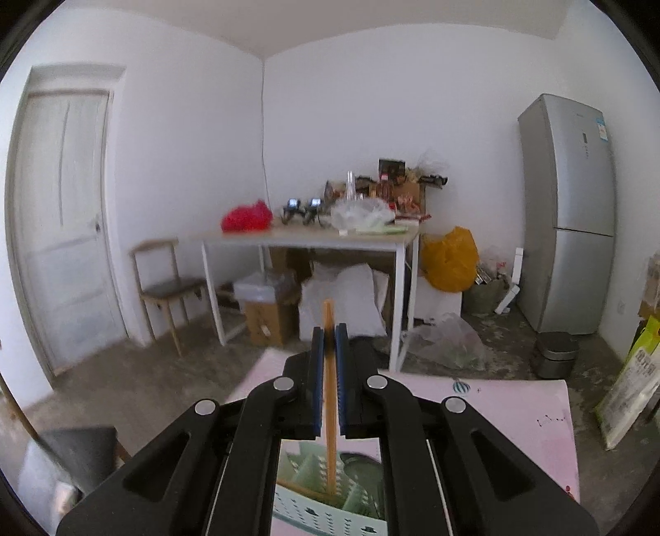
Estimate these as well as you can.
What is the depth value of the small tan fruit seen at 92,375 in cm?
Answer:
I can't find the small tan fruit in this picture.
Give a pixel on any white walls, and its distance along the optical axis in cm.
Answer:
371,103, 187 centimetres
